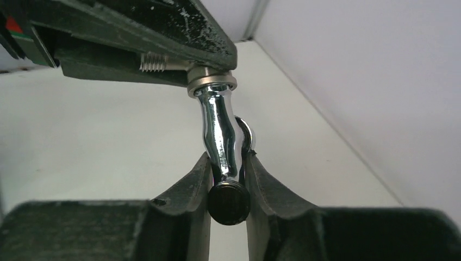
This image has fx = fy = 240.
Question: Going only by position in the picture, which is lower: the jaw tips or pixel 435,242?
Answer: Pixel 435,242

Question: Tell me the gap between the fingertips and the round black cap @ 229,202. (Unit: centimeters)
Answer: 4.8 centimeters

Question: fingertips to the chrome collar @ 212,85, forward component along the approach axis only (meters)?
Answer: 0.009 meters

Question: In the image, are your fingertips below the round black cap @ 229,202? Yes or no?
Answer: No

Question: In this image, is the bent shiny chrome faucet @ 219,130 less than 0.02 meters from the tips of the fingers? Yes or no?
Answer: No

